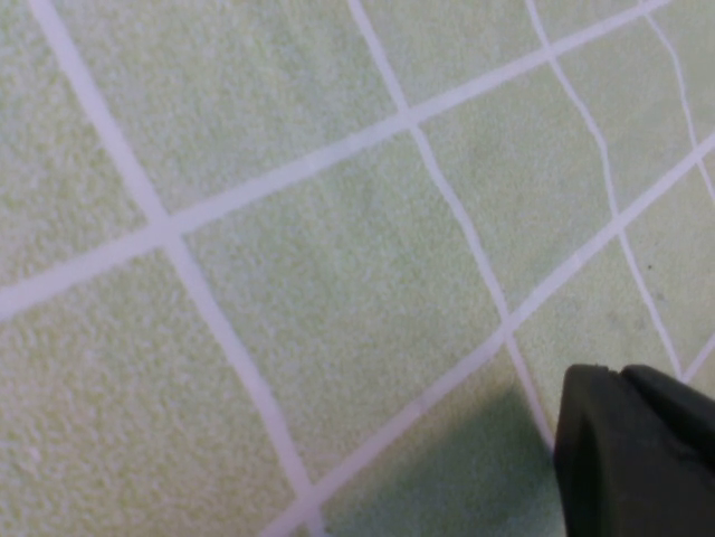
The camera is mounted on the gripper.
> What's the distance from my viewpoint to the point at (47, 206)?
~7.3 cm
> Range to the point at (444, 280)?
~10.7 cm
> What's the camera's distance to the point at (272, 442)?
~8.4 cm
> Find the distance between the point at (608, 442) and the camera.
~8.6 cm
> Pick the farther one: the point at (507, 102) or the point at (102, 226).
the point at (507, 102)
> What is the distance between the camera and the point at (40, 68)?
~7.5 cm
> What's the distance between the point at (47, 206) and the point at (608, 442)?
~7.2 cm
